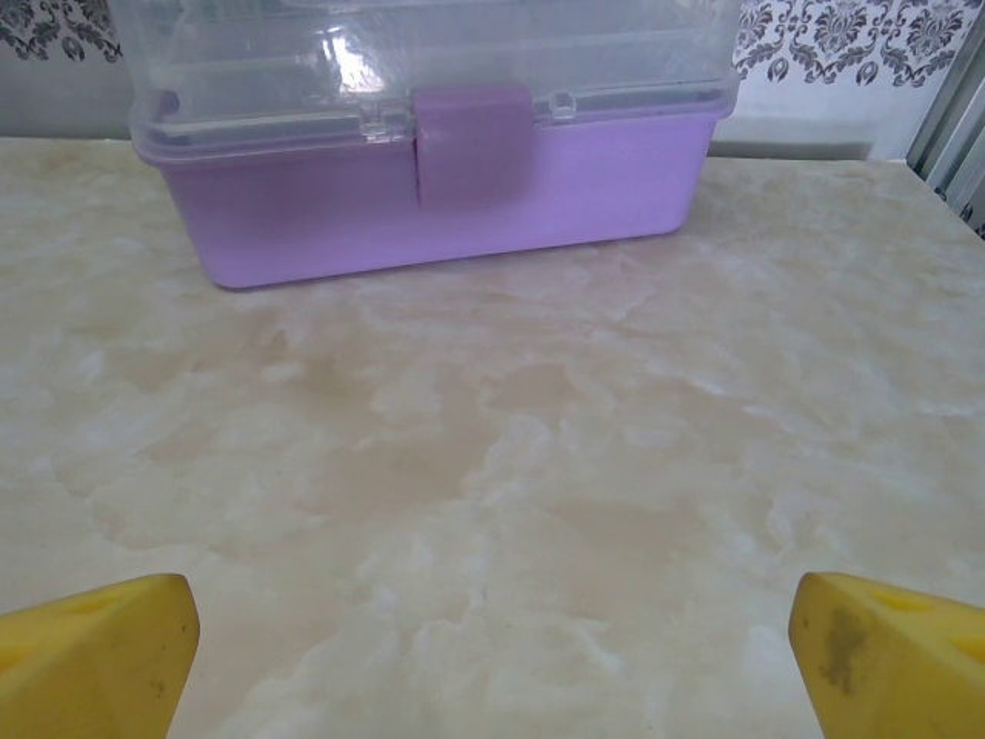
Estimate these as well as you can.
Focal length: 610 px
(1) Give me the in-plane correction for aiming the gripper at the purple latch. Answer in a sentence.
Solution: Before approaching the purple latch, the arm must first move 0.8 centimetres to the left and 5.6 centimetres up.
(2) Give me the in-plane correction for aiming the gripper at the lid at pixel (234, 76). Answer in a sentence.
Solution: Before approaching the lid, the arm must first move 9.7 centimetres to the left and 7.6 centimetres up.
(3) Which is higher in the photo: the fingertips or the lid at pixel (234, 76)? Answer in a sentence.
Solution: The lid at pixel (234, 76) is higher in the photo.
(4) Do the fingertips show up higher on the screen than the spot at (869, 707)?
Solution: Yes.
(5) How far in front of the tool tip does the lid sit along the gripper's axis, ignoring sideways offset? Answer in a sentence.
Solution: Along where the gripper points, the separation between its tips and the lid is 18.5 centimetres.
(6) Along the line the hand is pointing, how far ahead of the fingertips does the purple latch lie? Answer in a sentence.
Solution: The purple latch lies ahead of the gripper tips, along the gripper axis, by 19.5 centimetres.
